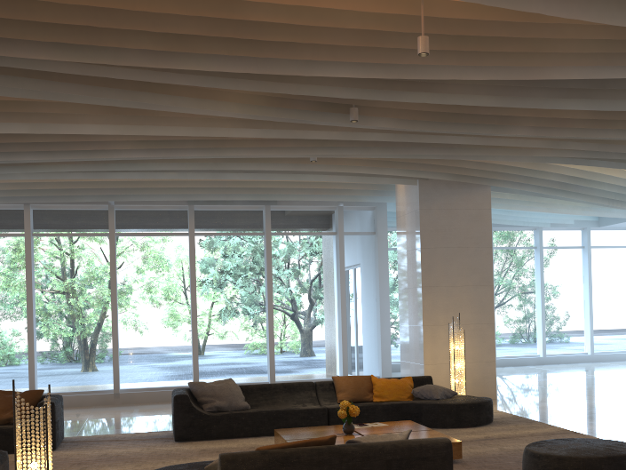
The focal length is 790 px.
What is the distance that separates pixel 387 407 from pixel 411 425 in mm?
1262

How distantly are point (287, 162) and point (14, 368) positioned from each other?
21.1ft

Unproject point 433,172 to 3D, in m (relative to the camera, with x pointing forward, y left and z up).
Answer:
(12.06, -1.84, 0.94)

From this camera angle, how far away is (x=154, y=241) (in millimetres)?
14426

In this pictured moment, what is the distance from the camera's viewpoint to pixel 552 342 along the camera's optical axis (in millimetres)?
19921

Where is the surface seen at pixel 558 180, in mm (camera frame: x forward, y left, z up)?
(13593, -4251, 940)

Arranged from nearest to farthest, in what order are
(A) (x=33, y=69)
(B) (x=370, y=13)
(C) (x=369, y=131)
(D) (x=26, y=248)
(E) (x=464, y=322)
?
(B) (x=370, y=13) < (A) (x=33, y=69) < (C) (x=369, y=131) < (E) (x=464, y=322) < (D) (x=26, y=248)

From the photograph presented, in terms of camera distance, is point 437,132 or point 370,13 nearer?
point 370,13

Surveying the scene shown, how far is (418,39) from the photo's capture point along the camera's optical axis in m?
6.23

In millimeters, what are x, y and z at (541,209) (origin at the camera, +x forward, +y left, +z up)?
(16626, -4852, 550)

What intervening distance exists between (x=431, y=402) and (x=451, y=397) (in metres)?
0.76

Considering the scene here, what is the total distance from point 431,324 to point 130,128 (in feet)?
19.5

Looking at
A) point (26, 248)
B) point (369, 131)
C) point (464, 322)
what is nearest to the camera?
point (369, 131)

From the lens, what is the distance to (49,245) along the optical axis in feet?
46.1

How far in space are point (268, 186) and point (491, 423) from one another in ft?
19.1

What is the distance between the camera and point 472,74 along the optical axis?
22.7 feet

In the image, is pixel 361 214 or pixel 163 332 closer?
pixel 163 332

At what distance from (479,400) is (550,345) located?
35.5 ft

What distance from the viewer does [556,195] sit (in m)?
14.2

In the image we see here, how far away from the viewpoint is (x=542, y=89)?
7855 mm

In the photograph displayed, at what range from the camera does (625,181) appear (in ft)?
49.1

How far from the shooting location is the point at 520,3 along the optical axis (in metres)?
5.35

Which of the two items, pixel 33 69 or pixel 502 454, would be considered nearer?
pixel 33 69
